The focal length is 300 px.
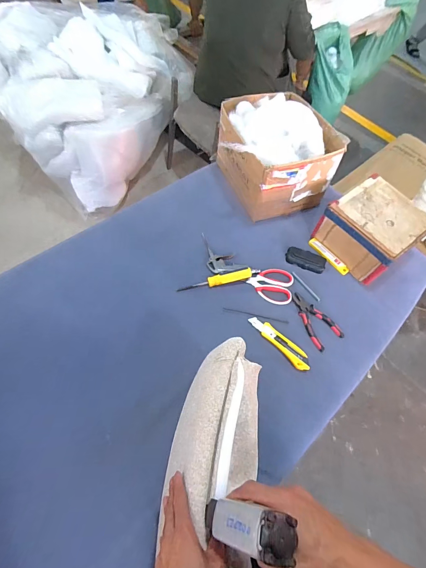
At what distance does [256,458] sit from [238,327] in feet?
1.040

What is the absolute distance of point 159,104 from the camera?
5.748 ft

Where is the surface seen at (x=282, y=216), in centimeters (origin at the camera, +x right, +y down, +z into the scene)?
(21.2, -20.7, 90.7)

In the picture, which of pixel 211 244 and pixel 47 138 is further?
pixel 47 138

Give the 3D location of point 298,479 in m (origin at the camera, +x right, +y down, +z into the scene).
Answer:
(0.351, 0.806, 1.228)

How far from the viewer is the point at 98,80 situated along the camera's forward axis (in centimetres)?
158.0

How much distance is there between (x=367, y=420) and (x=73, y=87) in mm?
2217

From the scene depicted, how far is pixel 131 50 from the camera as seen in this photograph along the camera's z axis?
1584mm

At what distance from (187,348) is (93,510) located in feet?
1.164

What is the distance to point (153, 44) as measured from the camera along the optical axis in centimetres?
184.7

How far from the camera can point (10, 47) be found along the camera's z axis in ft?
4.948

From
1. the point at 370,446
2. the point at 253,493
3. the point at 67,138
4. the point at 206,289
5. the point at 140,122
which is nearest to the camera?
the point at 253,493

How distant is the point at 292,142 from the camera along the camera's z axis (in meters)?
0.801

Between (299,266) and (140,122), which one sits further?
(140,122)

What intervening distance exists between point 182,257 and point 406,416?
52.67 inches

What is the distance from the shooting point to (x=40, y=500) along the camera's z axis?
0.593m

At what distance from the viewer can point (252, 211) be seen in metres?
0.865

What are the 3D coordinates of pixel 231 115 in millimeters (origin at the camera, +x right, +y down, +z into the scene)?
(49, -454, 804)

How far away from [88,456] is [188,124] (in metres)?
1.616

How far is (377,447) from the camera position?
4.347ft

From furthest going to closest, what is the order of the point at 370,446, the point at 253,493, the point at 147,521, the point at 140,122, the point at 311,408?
the point at 140,122 → the point at 370,446 → the point at 311,408 → the point at 147,521 → the point at 253,493

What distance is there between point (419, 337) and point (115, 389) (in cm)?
165.3
